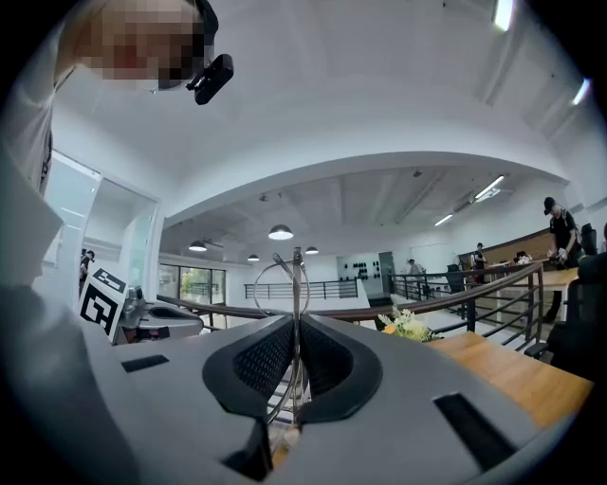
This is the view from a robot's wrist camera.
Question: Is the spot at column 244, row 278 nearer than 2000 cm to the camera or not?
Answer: yes

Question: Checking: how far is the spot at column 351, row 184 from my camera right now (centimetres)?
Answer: approx. 374.8 cm

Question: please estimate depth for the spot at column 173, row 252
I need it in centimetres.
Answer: approx. 377.2 cm

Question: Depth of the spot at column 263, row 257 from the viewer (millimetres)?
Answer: approx. 6837 mm

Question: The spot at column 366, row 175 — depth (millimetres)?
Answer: approx. 3395 mm

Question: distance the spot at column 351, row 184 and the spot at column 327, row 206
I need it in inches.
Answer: approx. 52.8 in

